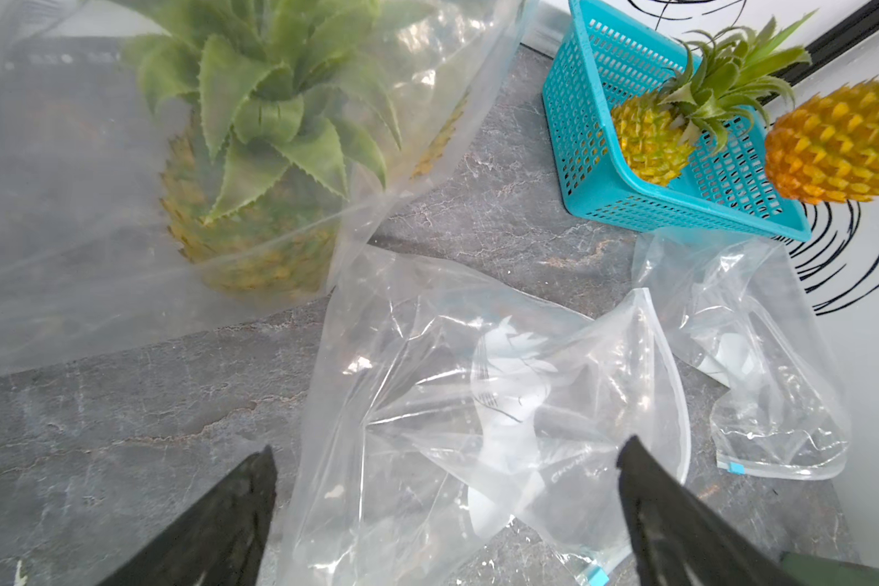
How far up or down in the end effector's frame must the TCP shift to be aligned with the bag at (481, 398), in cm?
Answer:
14.8 cm down.
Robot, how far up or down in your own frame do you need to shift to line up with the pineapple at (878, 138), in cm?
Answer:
3.6 cm up.
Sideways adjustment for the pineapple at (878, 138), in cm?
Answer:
34.2 cm right.
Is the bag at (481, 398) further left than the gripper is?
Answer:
No.
